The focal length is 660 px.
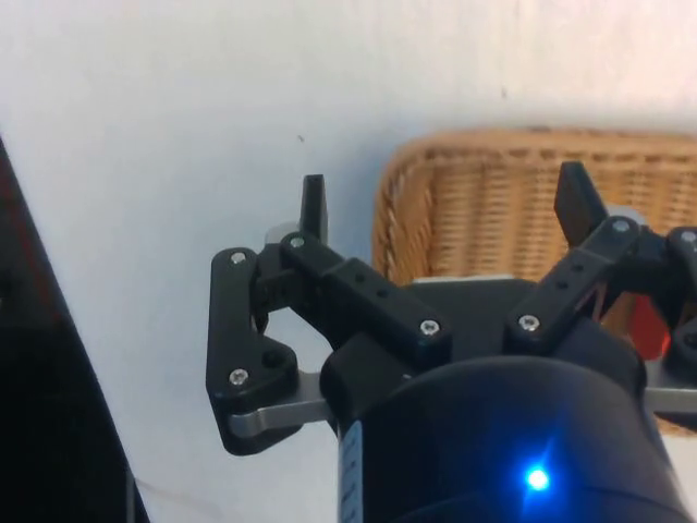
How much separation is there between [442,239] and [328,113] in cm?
9.7

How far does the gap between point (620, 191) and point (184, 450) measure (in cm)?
38.1

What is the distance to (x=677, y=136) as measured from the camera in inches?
13.91

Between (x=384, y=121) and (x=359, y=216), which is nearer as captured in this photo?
(x=384, y=121)

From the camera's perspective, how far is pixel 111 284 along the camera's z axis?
0.448m

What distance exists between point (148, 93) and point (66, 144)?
64 millimetres

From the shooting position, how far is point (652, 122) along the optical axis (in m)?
0.356

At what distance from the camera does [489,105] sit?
14.06 inches

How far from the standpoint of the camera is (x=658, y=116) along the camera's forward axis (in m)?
0.354

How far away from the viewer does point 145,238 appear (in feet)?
1.393

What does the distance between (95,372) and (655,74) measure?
1.369 feet

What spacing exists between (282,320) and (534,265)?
17.1 cm

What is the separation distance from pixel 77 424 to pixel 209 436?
0.821 meters

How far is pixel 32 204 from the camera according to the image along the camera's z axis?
0.417 meters

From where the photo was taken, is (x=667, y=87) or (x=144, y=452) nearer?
(x=667, y=87)

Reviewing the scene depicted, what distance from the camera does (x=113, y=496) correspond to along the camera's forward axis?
1315 mm

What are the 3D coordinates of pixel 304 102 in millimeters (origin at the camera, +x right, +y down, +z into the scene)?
(-26, -94, 365)

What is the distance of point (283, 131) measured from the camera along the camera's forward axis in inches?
14.78

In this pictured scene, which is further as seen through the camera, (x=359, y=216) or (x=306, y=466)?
(x=306, y=466)

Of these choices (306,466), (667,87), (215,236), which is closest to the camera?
(667,87)

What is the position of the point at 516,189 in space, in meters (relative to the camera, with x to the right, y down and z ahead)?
(0.091, -0.047, 0.366)

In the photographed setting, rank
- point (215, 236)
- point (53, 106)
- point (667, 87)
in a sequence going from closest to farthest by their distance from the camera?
point (667, 87)
point (53, 106)
point (215, 236)

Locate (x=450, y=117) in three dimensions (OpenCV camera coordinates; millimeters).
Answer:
(54, -85, 363)
